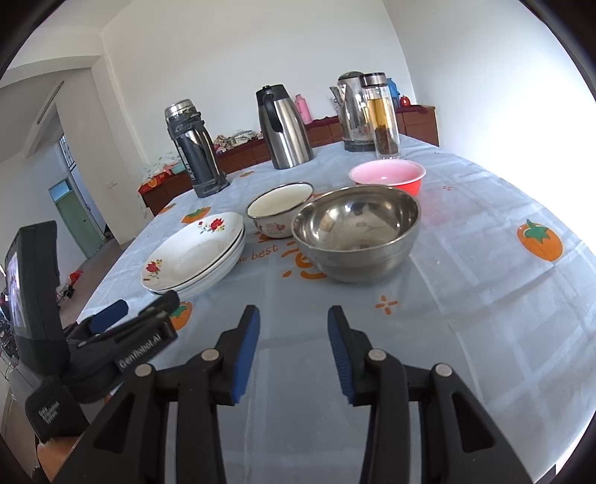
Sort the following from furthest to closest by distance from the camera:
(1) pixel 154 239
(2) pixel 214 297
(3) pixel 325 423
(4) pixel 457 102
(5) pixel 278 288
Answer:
(4) pixel 457 102 > (1) pixel 154 239 > (2) pixel 214 297 > (5) pixel 278 288 > (3) pixel 325 423

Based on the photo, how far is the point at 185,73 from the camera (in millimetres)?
1907

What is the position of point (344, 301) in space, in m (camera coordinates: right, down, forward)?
(0.049, 0.043, 0.206)

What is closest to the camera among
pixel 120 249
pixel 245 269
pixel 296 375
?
pixel 296 375

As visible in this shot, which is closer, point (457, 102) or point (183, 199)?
point (183, 199)

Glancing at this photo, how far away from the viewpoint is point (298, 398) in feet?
0.474

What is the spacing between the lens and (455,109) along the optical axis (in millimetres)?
1398

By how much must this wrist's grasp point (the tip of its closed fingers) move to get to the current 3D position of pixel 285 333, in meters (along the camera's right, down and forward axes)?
(-0.006, 0.035, 0.068)

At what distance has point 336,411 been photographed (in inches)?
5.05

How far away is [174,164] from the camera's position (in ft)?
7.918

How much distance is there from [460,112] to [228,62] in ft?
8.255

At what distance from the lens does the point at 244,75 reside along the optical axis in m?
1.985

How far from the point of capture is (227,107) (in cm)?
222.6

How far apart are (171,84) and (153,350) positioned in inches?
126.82

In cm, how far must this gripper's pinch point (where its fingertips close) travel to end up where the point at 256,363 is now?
8.2

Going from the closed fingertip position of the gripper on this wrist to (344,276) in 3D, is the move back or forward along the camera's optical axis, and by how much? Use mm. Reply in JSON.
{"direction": "forward", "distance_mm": 67}

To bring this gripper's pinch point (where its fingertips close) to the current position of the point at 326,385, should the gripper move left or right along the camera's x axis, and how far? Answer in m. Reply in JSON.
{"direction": "right", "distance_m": 0.025}

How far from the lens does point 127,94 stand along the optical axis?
6.408ft

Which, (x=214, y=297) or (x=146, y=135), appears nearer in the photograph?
(x=214, y=297)

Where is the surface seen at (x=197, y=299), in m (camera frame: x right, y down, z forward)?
(-0.122, 0.058, 0.276)

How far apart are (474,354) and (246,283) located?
0.249 meters

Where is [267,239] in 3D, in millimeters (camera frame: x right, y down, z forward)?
(-36, -22, 341)

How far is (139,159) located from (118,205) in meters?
1.013

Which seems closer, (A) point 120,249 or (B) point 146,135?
(B) point 146,135

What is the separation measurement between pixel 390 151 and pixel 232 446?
0.593 metres

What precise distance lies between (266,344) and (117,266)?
561 mm

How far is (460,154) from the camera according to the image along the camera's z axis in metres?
1.621
